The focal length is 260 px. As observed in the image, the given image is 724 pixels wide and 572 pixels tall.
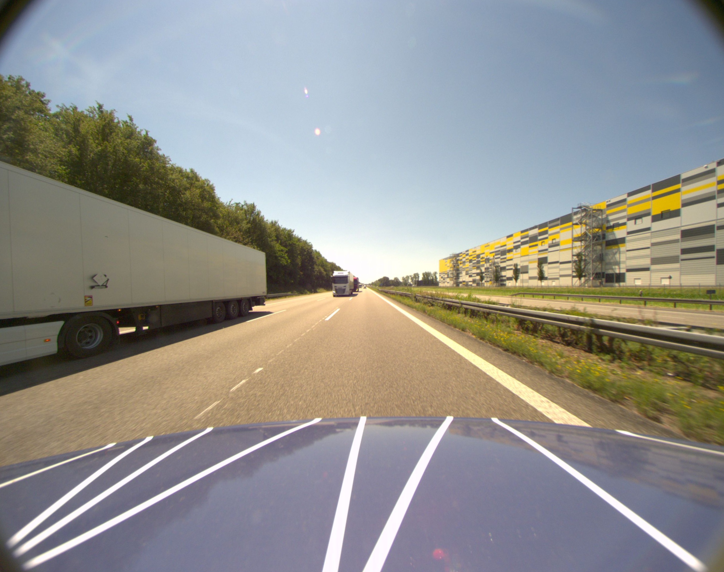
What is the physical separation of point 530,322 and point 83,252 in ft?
37.3

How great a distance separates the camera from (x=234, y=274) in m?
13.1

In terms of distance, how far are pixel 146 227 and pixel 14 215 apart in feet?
9.87

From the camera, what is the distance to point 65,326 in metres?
5.79

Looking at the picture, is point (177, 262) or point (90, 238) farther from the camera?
point (177, 262)

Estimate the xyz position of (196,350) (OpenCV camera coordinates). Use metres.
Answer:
(-4.62, 1.80, 7.13)

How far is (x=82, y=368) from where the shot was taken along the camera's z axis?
5.67 m

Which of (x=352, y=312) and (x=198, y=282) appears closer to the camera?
(x=198, y=282)

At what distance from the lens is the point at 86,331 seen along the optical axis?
6.09 metres

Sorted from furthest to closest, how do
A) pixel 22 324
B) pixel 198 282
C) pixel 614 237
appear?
pixel 614 237, pixel 198 282, pixel 22 324

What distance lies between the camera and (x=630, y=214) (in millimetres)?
74379

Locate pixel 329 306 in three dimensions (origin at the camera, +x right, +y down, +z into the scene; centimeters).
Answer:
(-274, 171, 2125)

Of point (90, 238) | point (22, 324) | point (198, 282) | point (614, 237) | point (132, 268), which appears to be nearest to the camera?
point (22, 324)

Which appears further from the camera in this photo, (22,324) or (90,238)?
(90,238)

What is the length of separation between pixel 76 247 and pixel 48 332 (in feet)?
6.29

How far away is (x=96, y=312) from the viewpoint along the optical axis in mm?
6288

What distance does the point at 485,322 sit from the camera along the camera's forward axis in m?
10.0

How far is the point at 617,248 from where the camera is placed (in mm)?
78215

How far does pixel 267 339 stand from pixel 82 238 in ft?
16.4

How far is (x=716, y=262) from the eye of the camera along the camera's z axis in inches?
2194

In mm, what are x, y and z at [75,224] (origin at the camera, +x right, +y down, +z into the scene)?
(-6566, -1403, 5906)

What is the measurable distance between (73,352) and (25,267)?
207cm

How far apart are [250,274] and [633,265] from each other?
10315 centimetres
